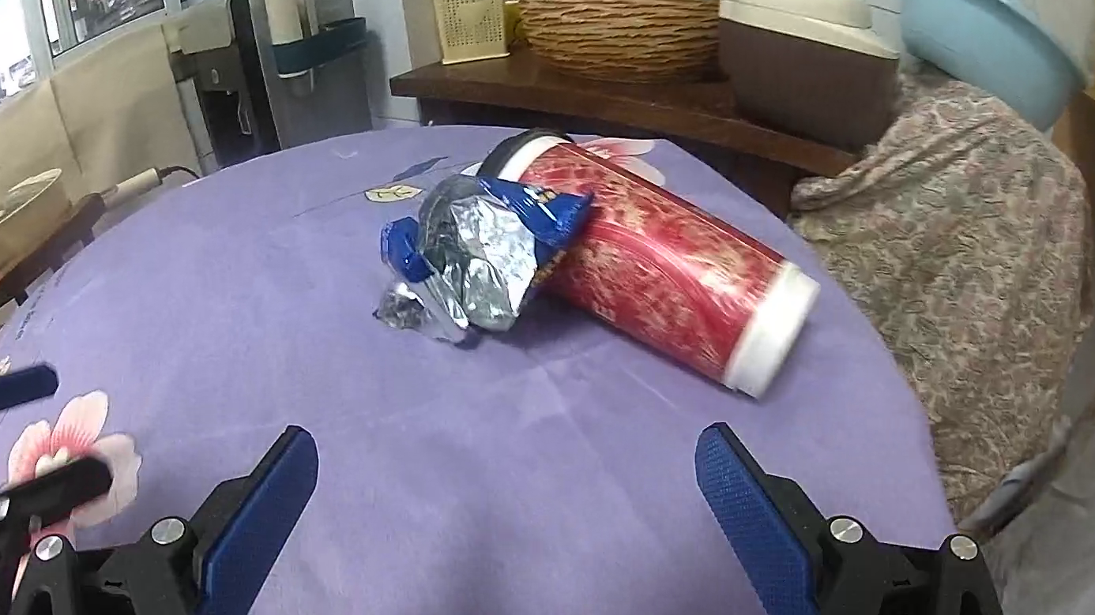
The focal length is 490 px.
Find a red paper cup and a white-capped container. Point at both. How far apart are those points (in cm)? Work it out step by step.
Red paper cup: pixel (660, 269), depth: about 20.1 cm
White-capped container: pixel (805, 62), depth: about 41.3 cm
Offset in the image plane: about 35.6 cm
Depth offset = 41.3 - 20.1 = 21.2 cm
Straight-line distance = sqrt(offset in the image plane^2 + depth offset^2) = sqrt(35.6^2 + 21.2^2) = 41.4 cm
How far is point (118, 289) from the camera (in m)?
0.330
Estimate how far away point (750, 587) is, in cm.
13.9
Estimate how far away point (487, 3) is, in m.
0.810
